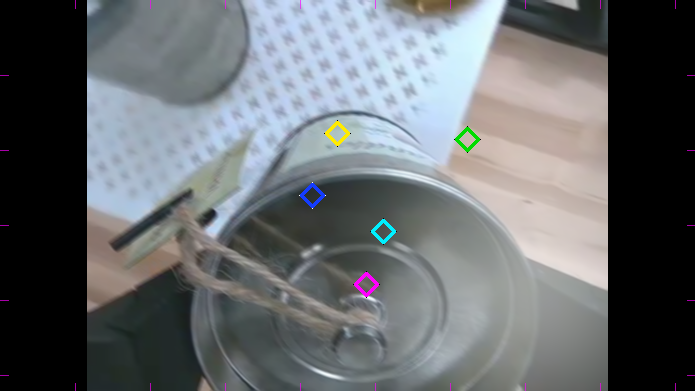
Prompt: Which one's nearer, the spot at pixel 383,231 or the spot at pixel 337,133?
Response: Going with the spot at pixel 383,231.

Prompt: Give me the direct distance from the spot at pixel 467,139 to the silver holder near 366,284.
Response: Roughly 29.2cm.

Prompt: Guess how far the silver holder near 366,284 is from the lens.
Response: Looks like 8.0cm.

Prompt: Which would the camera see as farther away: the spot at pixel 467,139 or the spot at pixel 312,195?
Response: My answer is the spot at pixel 467,139.

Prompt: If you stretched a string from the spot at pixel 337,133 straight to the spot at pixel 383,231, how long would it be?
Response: Around 3.6cm.

